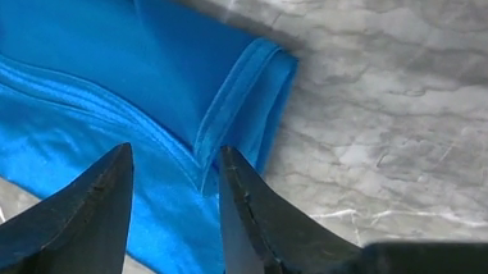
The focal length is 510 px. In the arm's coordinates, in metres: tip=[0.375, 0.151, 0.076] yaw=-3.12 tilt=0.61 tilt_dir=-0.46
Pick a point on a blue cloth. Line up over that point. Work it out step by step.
Blue cloth: at (37, 68)
Spot straight below the gripper: (208, 124)
Gap right in the image ≈ -0.111 m
Gap up in the image ≈ -0.028 m (measured parallel to the ground, though from here the point appears above the landing spot)
Image right, in the arm's axes = (cos(yaw), sin(yaw)) = (cos(-3.12), sin(-3.12)) = (-1.000, -0.022)
Image up, in the arm's axes = (-sin(yaw), cos(yaw)) = (0.022, -1.000)
Move = gap right * image right + gap up * image up = -0.111 * (-1.000, -0.022) + (-0.028) * (0.022, -1.000) = (0.110, 0.030) m
Goal = tip + move = (0.375, 0.151) + (0.110, 0.030) = (0.485, 0.181) m
Distance to move = sqrt(0.110^2 + 0.030^2) = 0.114 m
Already lined up (within 0.02 m)? 0.114 >= 0.02, so no
